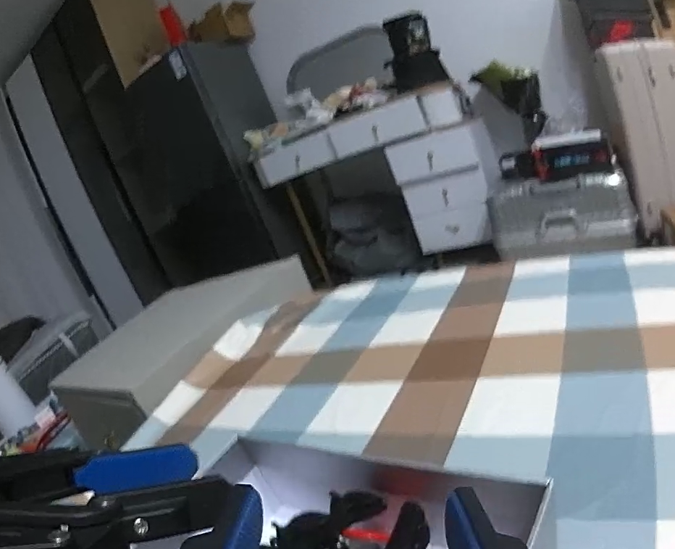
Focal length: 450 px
Query: Could you check if pixel (559, 290) is closer to the camera than 0.7 m?
Result: yes
Query: Distance between pixel (277, 192) and pixel (560, 362) please
(Unit: meters) Just the number.
Result: 1.98
Query: Which of these two is further from the camera: pixel (65, 54), pixel (117, 475)?
Result: pixel (65, 54)
Query: Camera-to-pixel (560, 362) range? (Unit: meters) Just the number.
Result: 0.30
Query: How far back from the lens is pixel (312, 81)? (Unit: meters) Just the number.
Result: 2.11
Query: Guess how far pixel (143, 122) is from the lens. (Unit: meters) Just the number.
Result: 2.12
Query: What depth does the camera see pixel (277, 192) at? (Unit: meters) Just the number.
Result: 2.16
